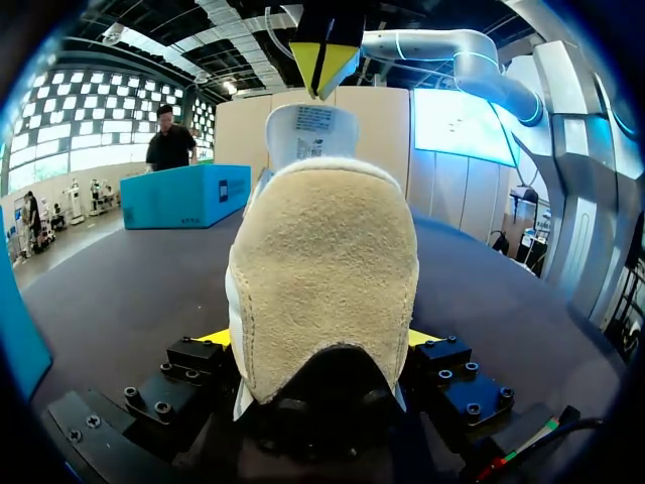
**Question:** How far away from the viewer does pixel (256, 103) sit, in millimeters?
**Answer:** 2103 millimeters

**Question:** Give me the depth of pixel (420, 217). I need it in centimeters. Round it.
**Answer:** 62 centimeters

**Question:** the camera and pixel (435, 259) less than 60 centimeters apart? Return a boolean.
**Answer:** true

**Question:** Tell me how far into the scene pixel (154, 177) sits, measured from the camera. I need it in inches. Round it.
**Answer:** 14 inches

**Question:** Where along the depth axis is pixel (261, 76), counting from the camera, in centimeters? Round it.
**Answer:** 433 centimeters

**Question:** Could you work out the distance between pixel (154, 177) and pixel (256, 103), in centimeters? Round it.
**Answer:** 240 centimeters

